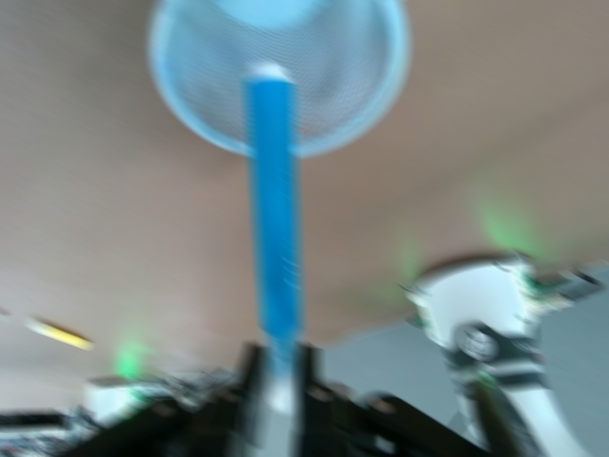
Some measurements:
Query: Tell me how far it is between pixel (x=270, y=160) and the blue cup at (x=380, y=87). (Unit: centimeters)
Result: 5.9
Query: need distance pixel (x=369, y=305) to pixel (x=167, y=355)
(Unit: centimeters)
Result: 51.5
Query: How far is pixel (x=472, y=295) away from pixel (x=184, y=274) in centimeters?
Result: 40.8
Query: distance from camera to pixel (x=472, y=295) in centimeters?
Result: 53.1
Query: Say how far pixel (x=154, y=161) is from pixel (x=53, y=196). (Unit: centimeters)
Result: 10.8
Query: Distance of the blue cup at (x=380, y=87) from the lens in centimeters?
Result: 14.7
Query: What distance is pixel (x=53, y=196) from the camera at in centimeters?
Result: 32.7
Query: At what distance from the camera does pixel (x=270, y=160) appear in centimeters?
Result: 12.3
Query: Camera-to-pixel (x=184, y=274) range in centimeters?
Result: 49.3
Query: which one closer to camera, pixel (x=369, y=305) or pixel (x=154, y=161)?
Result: pixel (x=154, y=161)
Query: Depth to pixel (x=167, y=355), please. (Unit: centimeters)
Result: 87.9
